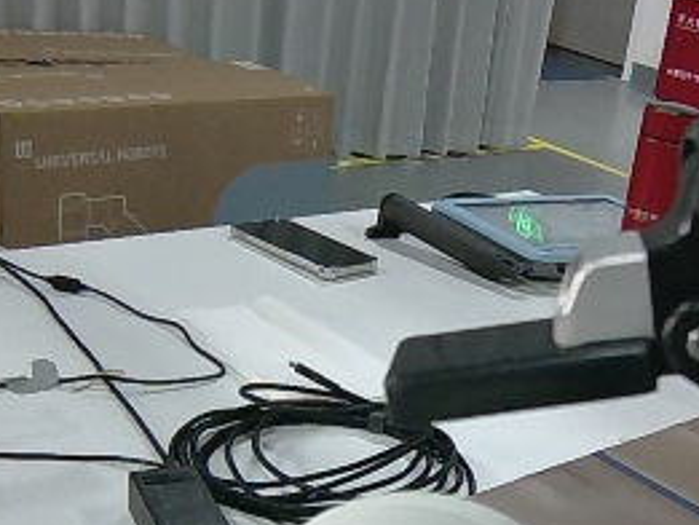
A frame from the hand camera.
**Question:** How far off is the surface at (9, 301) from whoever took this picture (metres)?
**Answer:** Looks like 1.185 metres.

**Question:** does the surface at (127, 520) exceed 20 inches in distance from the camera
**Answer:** yes

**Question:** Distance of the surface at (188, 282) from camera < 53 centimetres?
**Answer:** no

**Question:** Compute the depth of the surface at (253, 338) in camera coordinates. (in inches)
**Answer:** I'd estimate 45.7 inches.

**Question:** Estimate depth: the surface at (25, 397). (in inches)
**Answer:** The camera is 39.9 inches from the surface at (25, 397).

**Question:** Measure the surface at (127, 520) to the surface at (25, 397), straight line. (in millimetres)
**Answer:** Roughly 200 millimetres.

